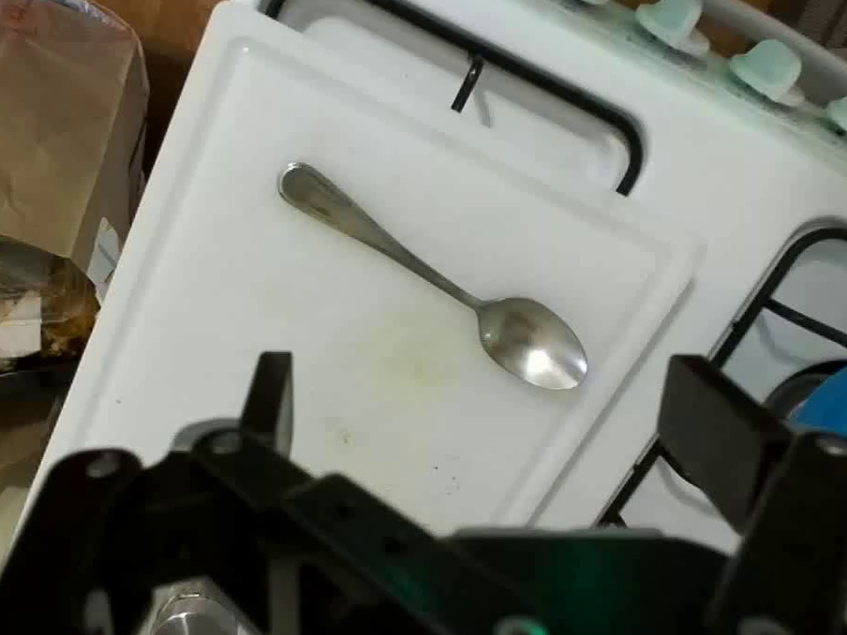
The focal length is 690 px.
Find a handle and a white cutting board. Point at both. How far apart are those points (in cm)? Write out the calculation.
Handle: pixel (308, 190), depth ~ 35.5 cm
White cutting board: pixel (242, 282), depth ~ 38.0 cm
Gap in the image plane ~ 6.0 cm
Depth gap = 38.0 - 35.5 = 2.5 cm
Total distance = sqrt(gap in the image plane**2 + depth gap**2) = sqrt(6.0**2 + 2.5**2) = 6.5 cm
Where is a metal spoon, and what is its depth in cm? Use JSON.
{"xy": [529, 340], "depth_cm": 38.2}
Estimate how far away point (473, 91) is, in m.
0.383
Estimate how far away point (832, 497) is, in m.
0.095
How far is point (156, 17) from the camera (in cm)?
102.9
